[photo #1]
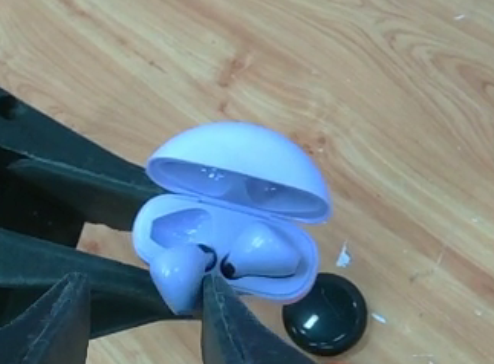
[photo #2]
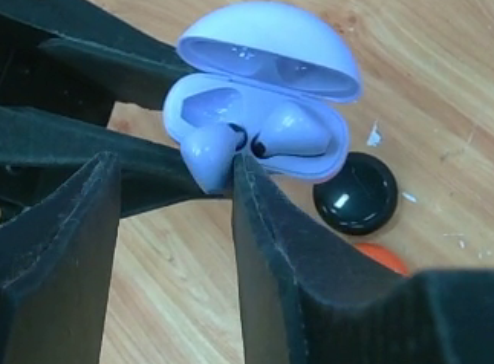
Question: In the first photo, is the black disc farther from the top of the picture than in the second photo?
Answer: Yes

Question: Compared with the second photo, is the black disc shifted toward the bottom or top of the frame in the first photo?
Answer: Bottom

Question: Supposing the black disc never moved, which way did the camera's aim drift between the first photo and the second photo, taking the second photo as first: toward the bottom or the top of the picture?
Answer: The top

